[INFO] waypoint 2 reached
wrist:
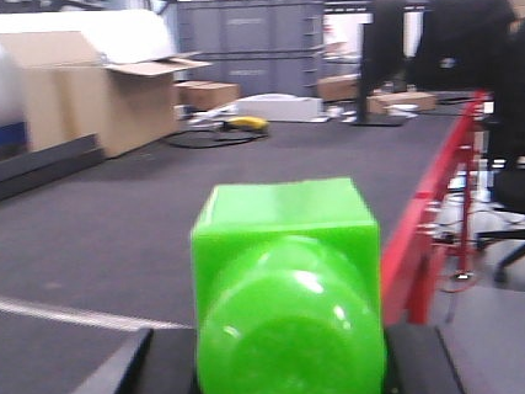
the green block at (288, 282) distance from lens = 92 mm
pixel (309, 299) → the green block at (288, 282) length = 4 mm
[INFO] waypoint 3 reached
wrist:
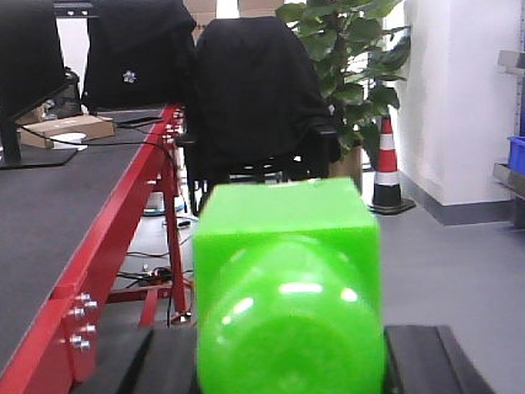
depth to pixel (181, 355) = 102 mm
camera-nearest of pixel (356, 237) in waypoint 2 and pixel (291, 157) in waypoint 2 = pixel (356, 237) in waypoint 2
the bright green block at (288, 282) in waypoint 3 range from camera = 91 mm
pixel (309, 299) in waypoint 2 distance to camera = 91 mm
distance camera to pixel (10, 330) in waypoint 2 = 813 mm
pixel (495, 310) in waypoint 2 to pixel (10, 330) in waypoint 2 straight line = 1954 mm
